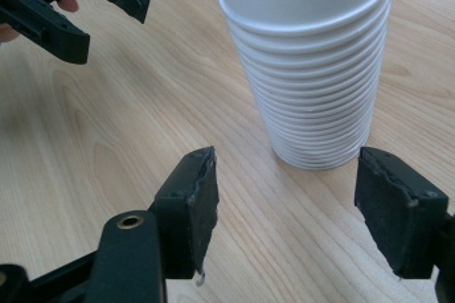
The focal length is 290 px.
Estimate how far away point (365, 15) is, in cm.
10.9
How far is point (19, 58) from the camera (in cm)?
36.1
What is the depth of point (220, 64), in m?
0.272
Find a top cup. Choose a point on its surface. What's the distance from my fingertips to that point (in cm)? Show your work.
Where the fingertips would meet: at (286, 170), depth ≈ 11.2 cm
Top cup: at (277, 15), depth ≈ 10.3 cm
Ahead = object depth - fingertip depth = 10.3 - 11.2 = -0.9 cm
Right of the fingertips ≈ -0.4 cm
Down from the fingertips ≈ -5.6 cm
Distance = √(ahead² + right² + down²) = √((-0.9)² + (-0.4)² + (-5.6)²) = 5.7 cm
